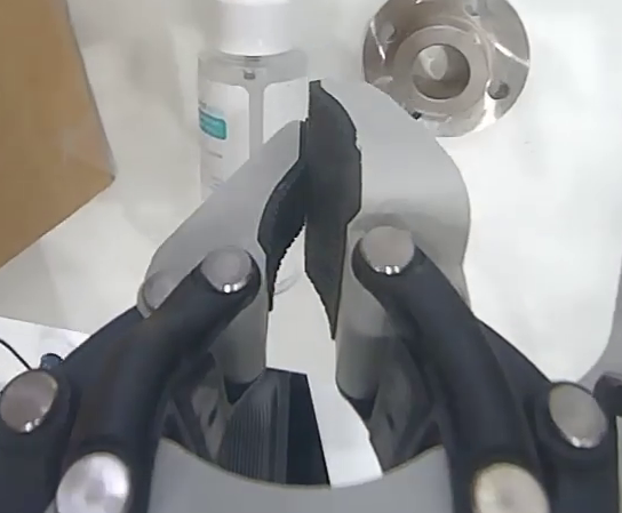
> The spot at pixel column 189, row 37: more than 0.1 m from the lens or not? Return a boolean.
true
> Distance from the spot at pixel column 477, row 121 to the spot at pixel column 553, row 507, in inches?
The 3D distance between the spot at pixel column 553, row 507 and the spot at pixel column 477, row 121 comes to 5.7 in.
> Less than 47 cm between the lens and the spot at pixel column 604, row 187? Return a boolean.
true
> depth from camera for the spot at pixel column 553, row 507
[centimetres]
Seen from the camera, the spot at pixel column 553, row 507 lies at a depth of 6.9 cm.
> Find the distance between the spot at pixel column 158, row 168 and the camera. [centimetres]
From the lens, the spot at pixel column 158, row 168 is about 25.1 cm away.
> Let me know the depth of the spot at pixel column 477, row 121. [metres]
The distance between the lens and the spot at pixel column 477, row 121 is 0.188 m.
